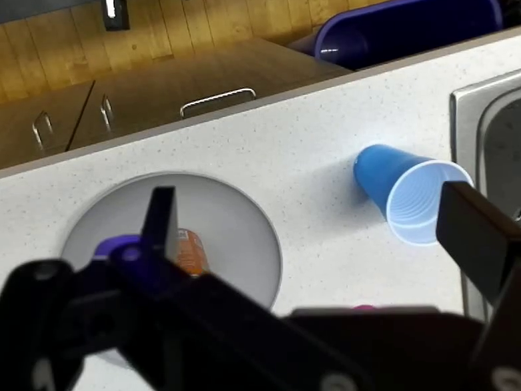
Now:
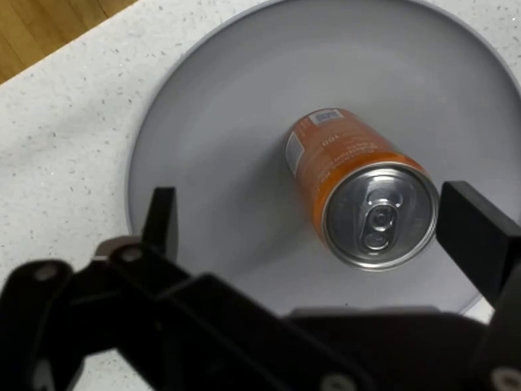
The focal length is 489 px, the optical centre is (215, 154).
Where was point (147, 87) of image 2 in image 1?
[85, 198]
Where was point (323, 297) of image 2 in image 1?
hidden
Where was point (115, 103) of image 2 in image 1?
[65, 203]
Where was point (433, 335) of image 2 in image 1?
on the gripper
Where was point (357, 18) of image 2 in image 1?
[206, 187]
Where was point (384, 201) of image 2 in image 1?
hidden
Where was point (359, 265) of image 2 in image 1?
hidden
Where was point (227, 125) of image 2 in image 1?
[126, 226]
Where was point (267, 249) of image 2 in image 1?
hidden
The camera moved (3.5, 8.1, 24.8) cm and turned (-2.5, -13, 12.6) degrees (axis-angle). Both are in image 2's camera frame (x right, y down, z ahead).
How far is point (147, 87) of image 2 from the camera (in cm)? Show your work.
Match in image 1: (85, 198)
Lens distortion: small
With the camera's turn undone = (85, 198) rotated by (2.5, 13, -12.6) degrees = (208, 190)
Disparity in y = 190 - 87 = 103 px
Pixels from centre = 190 - 154 = 36 px
Depth = (focal length · move down - pixels from centre · move ahead) / disparity = (489 · 8.1 - 36 · 24.8) / 103 = (3960.9 - 892.8) / 103 = 3068.1 / 103 = 29.8 cm
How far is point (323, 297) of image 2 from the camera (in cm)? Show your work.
Match in image 1: hidden, so can't triangulate
Estimated depth ≈ 34.5 cm
